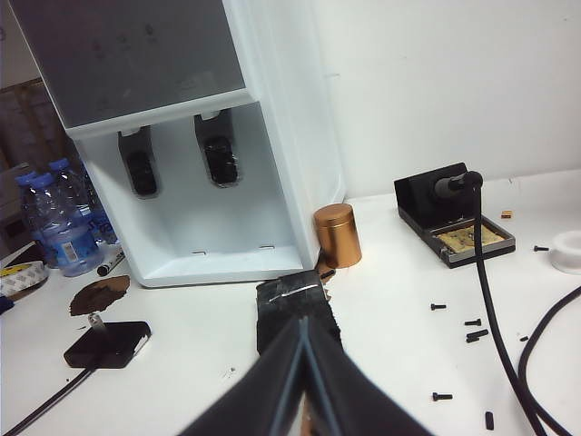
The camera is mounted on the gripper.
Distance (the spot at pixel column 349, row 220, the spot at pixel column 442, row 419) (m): 0.23
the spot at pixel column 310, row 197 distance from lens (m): 0.47
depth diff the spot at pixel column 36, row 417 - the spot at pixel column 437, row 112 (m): -0.22
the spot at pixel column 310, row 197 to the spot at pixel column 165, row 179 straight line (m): 0.18
